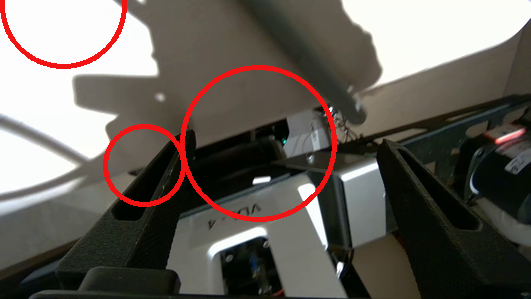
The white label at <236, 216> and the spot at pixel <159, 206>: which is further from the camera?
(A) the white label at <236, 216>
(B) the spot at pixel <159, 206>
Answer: A
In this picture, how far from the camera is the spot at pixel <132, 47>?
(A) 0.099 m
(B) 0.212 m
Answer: A
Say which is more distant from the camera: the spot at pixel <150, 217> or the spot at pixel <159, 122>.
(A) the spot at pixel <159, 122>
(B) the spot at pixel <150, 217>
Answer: A
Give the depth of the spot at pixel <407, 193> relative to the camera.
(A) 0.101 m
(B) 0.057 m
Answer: A
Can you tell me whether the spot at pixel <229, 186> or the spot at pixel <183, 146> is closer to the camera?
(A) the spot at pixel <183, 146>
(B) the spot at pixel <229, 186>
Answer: A
